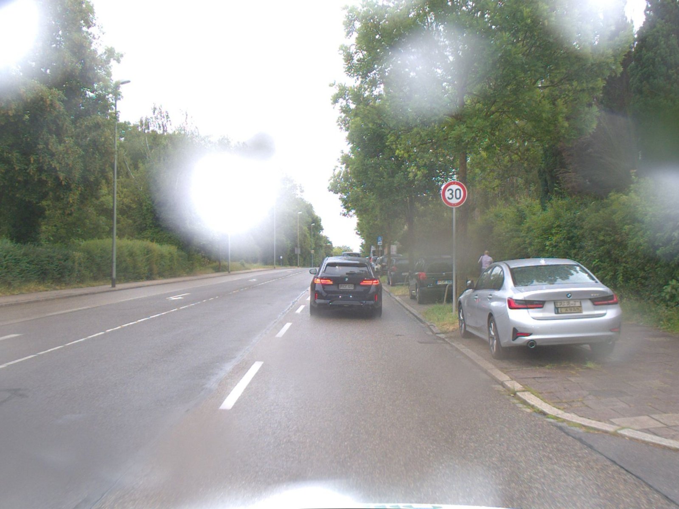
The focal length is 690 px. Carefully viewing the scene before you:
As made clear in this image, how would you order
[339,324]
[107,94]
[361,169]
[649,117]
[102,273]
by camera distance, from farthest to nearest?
1. [102,273]
2. [107,94]
3. [361,169]
4. [649,117]
5. [339,324]

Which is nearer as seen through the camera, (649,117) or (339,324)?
(339,324)

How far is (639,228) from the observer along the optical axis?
14.8 meters

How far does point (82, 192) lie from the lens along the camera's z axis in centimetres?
3036

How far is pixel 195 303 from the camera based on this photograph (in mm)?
21882

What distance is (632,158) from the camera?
21308 millimetres

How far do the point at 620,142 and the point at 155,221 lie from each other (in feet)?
143

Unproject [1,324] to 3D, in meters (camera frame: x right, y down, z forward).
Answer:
(-7.60, 1.50, 15.60)

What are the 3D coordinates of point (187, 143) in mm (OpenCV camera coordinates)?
(-12298, -8589, 55808)

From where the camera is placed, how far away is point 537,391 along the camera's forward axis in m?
7.79

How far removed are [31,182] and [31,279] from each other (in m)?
6.88

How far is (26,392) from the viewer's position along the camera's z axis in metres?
7.63

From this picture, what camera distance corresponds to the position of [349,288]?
1689 centimetres

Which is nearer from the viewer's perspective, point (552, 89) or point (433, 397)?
point (433, 397)

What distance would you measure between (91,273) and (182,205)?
20329mm

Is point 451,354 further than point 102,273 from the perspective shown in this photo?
No

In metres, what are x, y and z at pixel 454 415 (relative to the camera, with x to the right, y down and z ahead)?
(1.16, 1.56, 6.93)

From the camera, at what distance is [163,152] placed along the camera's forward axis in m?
59.7

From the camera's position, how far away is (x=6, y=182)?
27845 millimetres

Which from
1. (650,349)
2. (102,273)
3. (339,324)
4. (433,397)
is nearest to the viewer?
(433,397)

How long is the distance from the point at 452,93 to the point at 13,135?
22529 mm

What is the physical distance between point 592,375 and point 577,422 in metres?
2.63

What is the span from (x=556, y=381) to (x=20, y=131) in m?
30.0
